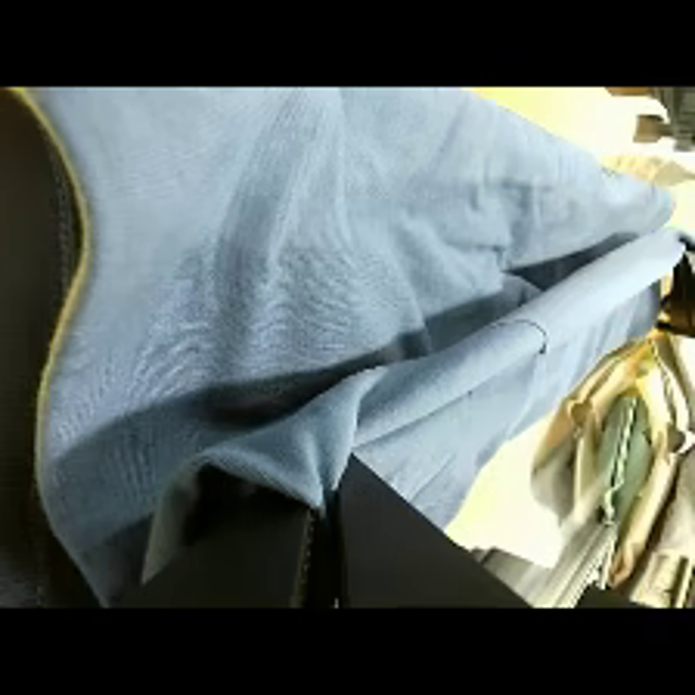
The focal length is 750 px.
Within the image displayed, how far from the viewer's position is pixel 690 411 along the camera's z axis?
2.743 feet

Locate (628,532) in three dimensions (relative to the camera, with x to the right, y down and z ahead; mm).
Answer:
(376, 213, 917)

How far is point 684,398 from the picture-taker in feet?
2.736

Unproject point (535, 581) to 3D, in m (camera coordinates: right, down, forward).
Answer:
(0.202, 0.212, 0.710)

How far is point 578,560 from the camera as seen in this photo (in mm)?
809

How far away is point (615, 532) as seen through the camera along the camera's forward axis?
905 millimetres

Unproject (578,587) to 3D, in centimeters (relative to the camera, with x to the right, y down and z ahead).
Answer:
(26.2, 23.5, 76.5)

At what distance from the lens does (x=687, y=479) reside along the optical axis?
87.0 cm

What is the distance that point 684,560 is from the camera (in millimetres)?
925

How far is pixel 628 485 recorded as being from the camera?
0.898m

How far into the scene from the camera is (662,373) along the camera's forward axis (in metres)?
0.838

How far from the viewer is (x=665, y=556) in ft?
3.007
